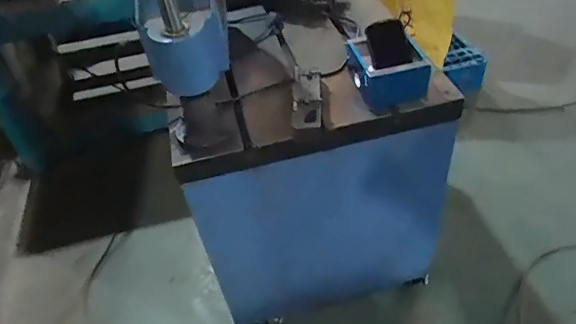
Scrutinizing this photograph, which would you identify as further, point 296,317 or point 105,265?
point 105,265

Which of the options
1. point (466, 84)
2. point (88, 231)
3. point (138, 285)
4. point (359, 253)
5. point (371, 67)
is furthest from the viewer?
point (466, 84)

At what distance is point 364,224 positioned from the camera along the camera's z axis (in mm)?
1292

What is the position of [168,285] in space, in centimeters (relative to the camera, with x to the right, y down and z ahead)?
(-39.8, 41.2, 154.1)

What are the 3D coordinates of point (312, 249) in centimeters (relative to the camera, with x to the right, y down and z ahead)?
(7.1, 25.1, 132.5)

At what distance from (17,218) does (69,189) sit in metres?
0.215

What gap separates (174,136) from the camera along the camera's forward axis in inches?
35.90

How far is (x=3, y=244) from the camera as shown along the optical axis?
175.3cm

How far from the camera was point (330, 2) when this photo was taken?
3.796ft

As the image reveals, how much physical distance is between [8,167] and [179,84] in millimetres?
1517

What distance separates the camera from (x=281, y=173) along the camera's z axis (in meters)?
1.118

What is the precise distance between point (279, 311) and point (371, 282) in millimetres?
306

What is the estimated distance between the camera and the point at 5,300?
5.177 feet

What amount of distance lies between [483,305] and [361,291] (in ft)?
1.296

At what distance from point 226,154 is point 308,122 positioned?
0.169 m

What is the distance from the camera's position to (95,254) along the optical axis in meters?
1.624

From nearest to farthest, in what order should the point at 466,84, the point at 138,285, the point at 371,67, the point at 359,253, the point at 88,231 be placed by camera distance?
the point at 371,67 → the point at 359,253 → the point at 138,285 → the point at 88,231 → the point at 466,84

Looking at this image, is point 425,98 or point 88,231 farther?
point 88,231

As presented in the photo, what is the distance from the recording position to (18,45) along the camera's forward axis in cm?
220.0

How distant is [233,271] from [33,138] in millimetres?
1323

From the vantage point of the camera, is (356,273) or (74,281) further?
(74,281)

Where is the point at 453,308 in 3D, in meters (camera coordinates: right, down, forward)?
(0.540, 0.478, 1.504)

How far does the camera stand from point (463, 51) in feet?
7.173
